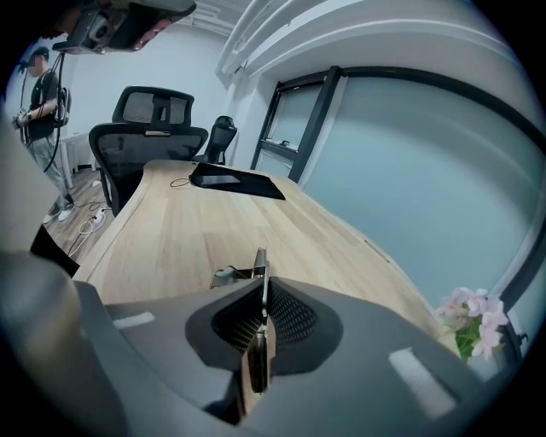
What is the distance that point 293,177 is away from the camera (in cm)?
111.4

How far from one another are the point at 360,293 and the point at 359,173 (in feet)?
2.520

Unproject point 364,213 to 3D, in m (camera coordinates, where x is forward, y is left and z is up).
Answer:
(0.696, -0.580, 0.011)

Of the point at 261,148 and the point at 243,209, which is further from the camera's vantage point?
the point at 261,148

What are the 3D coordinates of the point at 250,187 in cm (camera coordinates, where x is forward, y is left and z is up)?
(45.8, 7.6, 10.3)

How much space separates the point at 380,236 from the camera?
0.615 m

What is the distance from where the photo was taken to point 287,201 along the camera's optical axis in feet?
1.568

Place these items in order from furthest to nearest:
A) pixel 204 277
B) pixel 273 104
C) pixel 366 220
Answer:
pixel 273 104 → pixel 366 220 → pixel 204 277

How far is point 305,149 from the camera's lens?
98.1 cm

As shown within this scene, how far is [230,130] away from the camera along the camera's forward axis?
1.438m

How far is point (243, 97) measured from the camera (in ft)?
4.955

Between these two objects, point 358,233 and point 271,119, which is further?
point 271,119

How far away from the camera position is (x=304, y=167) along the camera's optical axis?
108.1cm

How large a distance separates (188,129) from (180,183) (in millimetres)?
286

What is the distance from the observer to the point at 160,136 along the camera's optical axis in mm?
340

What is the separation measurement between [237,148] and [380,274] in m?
1.866

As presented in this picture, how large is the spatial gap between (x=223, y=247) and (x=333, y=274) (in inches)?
8.65
